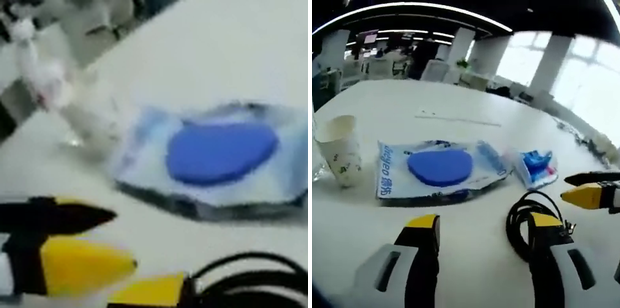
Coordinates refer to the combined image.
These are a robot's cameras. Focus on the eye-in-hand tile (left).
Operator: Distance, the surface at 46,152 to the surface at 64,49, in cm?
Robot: 169.7 cm
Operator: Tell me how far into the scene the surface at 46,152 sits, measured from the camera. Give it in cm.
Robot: 49.7 cm
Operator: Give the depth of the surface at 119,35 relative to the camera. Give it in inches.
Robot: 128.8 in
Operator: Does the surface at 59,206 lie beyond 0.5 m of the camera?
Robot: no
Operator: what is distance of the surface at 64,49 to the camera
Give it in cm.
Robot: 201.3 cm
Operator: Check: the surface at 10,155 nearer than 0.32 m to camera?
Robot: no
